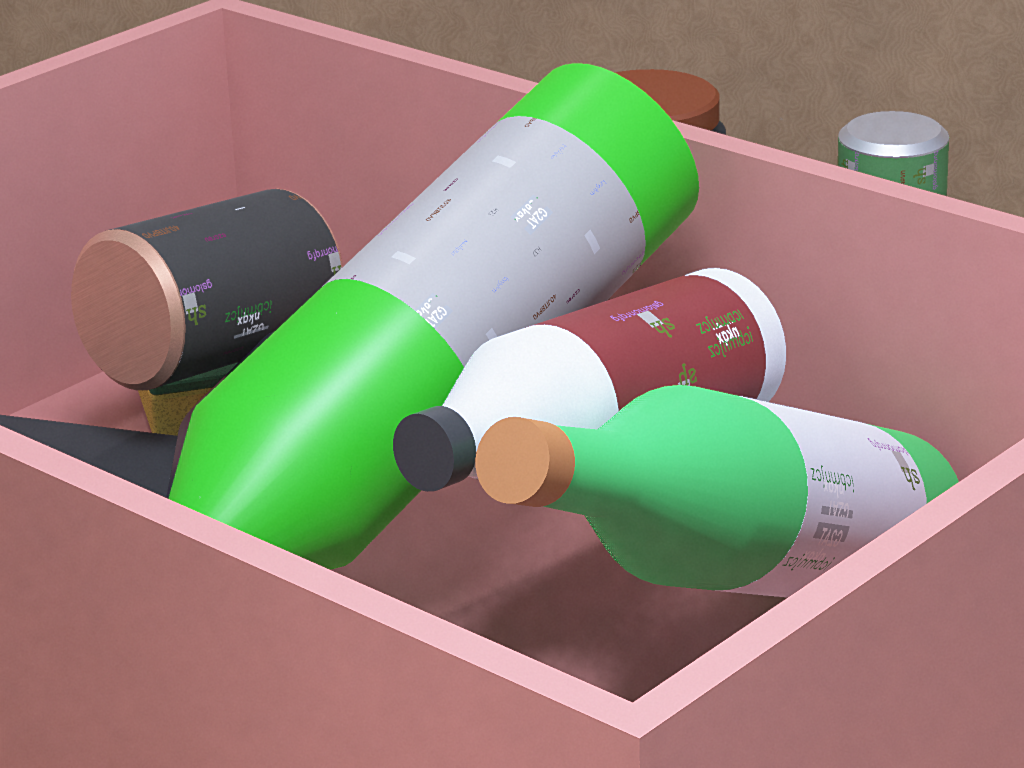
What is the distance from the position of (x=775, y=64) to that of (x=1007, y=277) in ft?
1.870

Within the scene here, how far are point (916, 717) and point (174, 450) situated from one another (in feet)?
1.498

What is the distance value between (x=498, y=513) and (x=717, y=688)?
45.0 centimetres

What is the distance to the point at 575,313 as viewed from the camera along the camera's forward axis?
3.712 ft

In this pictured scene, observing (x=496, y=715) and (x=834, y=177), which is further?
(x=834, y=177)

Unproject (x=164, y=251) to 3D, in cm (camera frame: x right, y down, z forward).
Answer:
(-15.4, -5.9, 126.1)

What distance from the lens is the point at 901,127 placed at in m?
1.373

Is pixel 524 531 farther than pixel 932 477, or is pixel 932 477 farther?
pixel 524 531

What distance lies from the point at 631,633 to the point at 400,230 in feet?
0.655

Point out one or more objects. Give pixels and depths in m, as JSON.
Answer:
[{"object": "can", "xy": [198, 285], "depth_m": 1.264}]

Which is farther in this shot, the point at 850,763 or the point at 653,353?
the point at 653,353

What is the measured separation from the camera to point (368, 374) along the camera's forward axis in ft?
3.677

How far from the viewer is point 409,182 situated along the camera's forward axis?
1405mm

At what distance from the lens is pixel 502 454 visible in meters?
0.980

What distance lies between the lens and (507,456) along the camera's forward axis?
3.212 feet

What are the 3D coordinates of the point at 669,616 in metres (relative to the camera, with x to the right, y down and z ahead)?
(0.068, 0.100, 1.226)

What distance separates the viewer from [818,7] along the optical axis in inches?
67.09

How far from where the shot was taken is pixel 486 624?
1225mm
